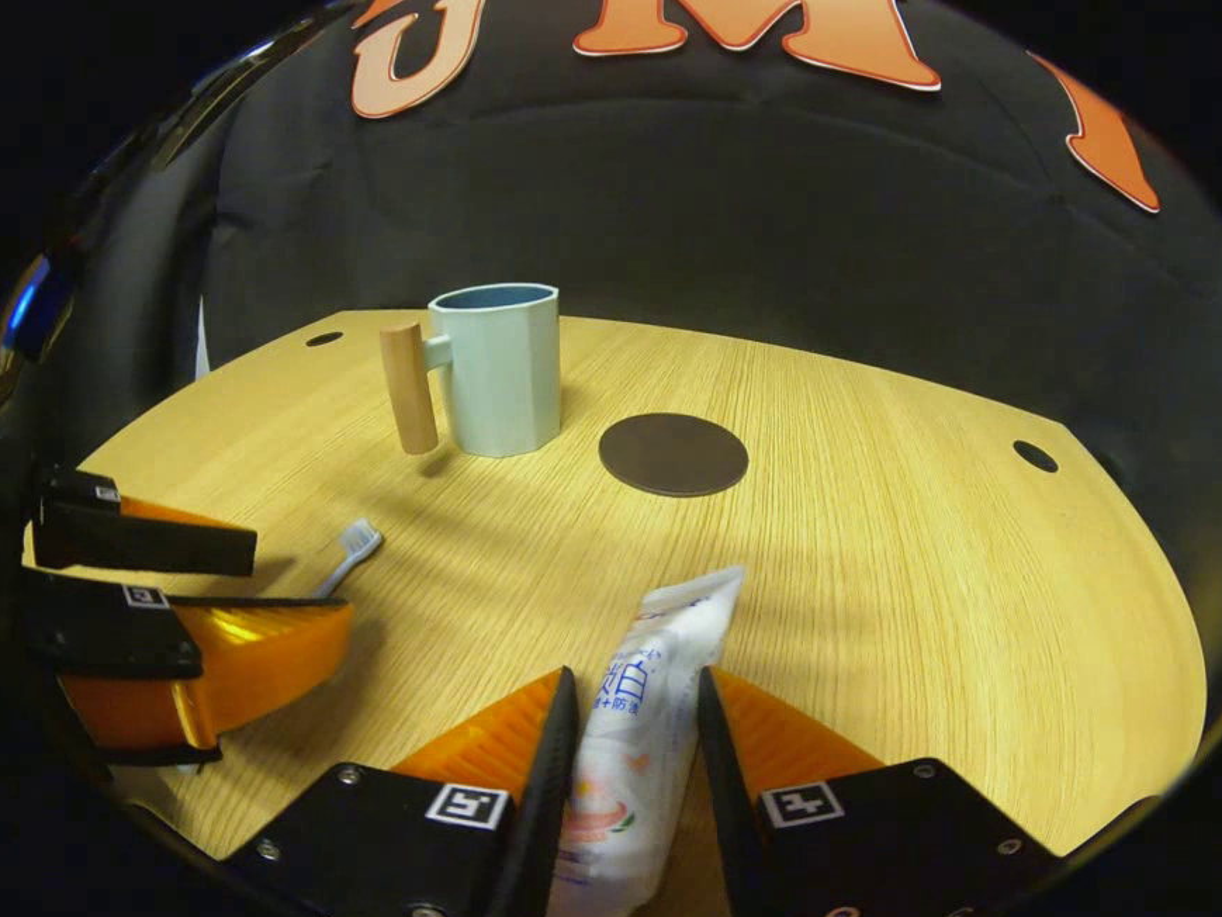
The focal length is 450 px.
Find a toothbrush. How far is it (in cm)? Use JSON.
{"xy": [355, 544], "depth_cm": 18.6}
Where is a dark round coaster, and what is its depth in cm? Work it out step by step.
Position in the image: (674, 454)
Endpoints: (598, 449), (748, 461)
Size in pixels = sqrt((748 - 598)^2 + (461 - 449)^2) = 150 px
Actual size ≈ 8.9 cm
Depth = focal length * actual size / size in pixels = 450 * 8.9 / 150 = 26.7 cm
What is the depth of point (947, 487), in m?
0.251
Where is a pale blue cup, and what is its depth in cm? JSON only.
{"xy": [495, 367], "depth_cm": 21.6}
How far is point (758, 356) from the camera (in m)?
0.423
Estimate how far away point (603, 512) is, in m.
0.220
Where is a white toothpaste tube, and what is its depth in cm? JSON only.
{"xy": [639, 739], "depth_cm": 10.7}
